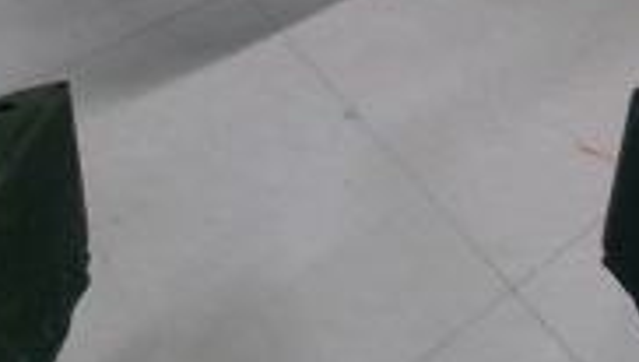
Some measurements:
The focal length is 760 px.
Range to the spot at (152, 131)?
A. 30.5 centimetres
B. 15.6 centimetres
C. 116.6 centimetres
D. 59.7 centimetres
B. 15.6 centimetres

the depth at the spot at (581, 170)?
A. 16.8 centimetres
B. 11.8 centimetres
A. 16.8 centimetres

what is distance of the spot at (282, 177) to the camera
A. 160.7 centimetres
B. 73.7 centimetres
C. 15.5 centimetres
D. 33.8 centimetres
C. 15.5 centimetres

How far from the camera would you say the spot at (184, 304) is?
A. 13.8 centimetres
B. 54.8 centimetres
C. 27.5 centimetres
A. 13.8 centimetres

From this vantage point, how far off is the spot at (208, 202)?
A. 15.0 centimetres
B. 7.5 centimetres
A. 15.0 centimetres

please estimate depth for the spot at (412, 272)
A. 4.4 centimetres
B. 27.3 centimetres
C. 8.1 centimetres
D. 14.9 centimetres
D. 14.9 centimetres

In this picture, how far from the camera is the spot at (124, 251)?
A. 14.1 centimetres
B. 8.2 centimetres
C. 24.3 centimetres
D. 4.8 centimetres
A. 14.1 centimetres

